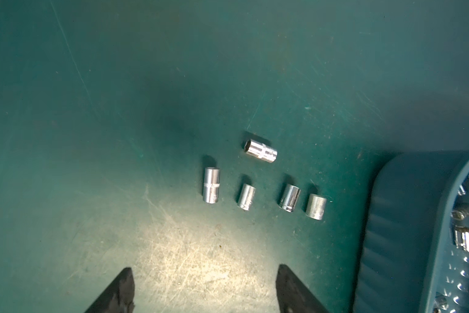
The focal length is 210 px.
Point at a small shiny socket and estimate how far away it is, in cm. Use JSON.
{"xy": [211, 172], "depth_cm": 15.8}
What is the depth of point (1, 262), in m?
0.146
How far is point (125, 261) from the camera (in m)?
0.162
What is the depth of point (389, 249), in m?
0.171
